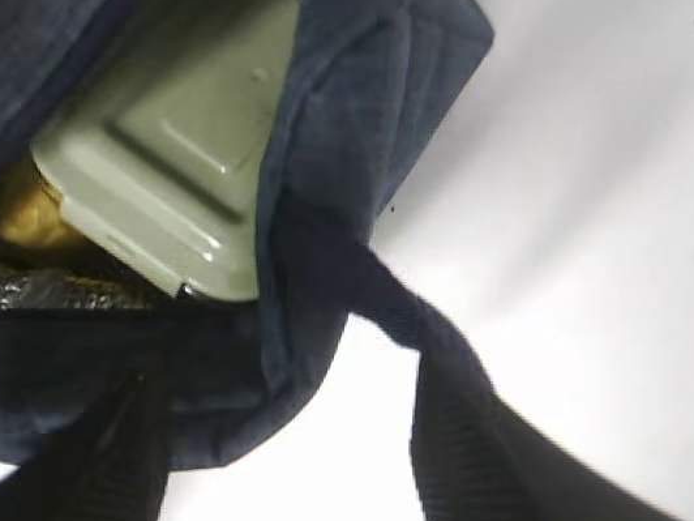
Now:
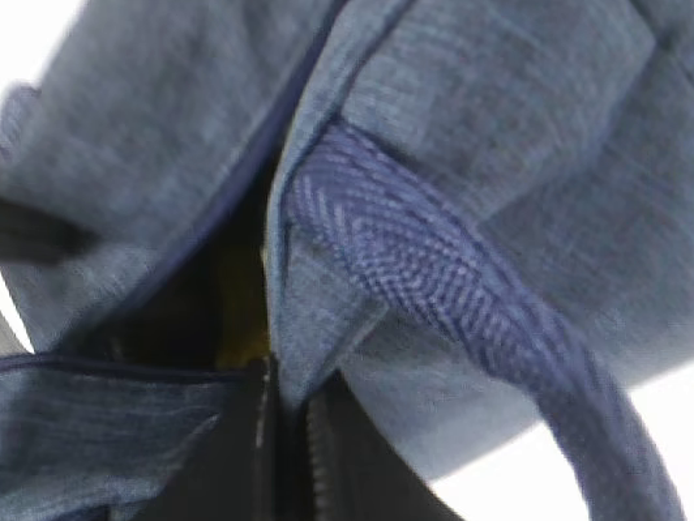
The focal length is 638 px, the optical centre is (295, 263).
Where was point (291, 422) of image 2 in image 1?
on the gripper
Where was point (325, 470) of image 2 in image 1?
on the gripper
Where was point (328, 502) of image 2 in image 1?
on the gripper
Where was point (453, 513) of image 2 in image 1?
on the gripper
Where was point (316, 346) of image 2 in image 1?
moved
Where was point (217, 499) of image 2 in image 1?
on the gripper
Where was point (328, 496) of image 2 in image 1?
on the gripper
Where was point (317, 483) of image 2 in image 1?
on the gripper
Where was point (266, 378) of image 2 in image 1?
on the gripper
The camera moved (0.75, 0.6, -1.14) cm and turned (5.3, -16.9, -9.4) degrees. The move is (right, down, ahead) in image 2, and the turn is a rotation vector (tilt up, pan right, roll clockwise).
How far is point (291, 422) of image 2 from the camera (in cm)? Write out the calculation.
Same point in image 1: it moves with the camera, so can't triangulate
Depth by eye ≈ 10.4 cm
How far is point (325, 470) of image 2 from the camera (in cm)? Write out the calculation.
Same point in image 1: it moves with the camera, so can't triangulate
Depth by eye ≈ 8.1 cm
